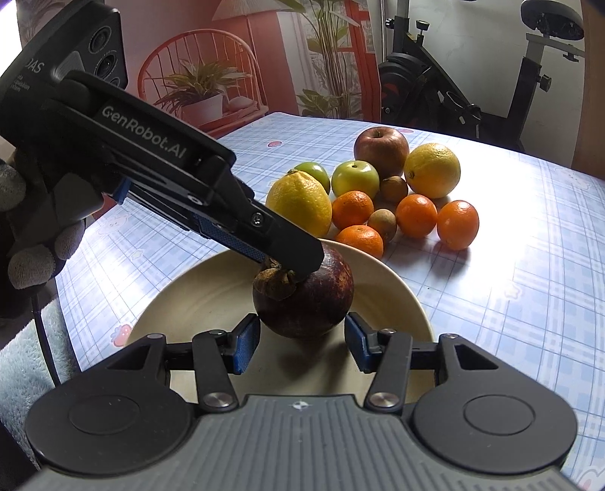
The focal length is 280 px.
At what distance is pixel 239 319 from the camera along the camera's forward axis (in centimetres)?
19.8

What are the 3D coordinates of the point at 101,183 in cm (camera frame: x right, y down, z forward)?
(-9.6, -3.1, 10.9)

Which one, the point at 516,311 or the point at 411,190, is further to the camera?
the point at 411,190

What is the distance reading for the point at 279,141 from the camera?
0.47m

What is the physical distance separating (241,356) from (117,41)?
7.24 inches

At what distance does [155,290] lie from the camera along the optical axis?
0.24 metres

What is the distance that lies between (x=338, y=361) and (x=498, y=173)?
0.30 metres

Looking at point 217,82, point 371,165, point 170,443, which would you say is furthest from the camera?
point 217,82

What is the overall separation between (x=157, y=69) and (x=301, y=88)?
1.716 ft

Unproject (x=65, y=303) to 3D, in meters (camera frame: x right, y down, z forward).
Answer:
(-0.288, 0.070, 0.254)

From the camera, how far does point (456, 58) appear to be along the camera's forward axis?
941mm

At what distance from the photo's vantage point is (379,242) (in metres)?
0.20

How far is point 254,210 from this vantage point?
0.11 metres

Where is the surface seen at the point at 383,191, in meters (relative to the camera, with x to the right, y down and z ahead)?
(0.083, -0.055, 0.262)

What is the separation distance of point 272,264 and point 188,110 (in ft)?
2.89

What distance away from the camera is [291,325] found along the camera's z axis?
0.13m

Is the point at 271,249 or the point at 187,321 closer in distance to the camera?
the point at 271,249

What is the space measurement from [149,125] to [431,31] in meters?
1.51

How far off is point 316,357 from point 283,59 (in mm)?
994

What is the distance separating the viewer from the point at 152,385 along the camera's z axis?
2.21 inches

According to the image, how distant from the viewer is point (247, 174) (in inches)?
15.24

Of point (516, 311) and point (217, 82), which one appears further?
point (217, 82)

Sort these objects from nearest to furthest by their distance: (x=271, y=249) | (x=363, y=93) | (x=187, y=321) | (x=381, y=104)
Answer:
1. (x=271, y=249)
2. (x=187, y=321)
3. (x=363, y=93)
4. (x=381, y=104)
